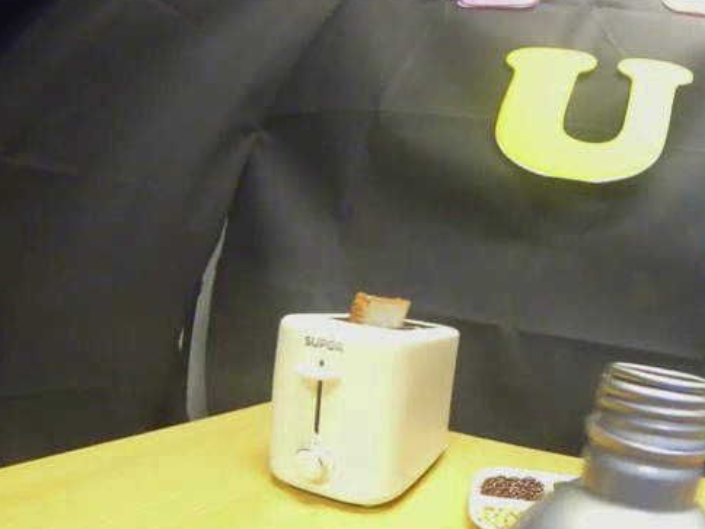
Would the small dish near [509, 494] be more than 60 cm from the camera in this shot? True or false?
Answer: false
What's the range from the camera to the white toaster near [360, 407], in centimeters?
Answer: 35.6 cm from the camera.
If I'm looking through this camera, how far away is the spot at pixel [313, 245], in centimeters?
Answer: 83.0 cm from the camera.
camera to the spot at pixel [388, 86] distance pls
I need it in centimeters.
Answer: Looks like 83.2 cm.
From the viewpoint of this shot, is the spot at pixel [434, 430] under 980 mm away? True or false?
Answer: true
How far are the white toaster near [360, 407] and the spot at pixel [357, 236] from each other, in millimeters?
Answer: Best guess: 469 mm.
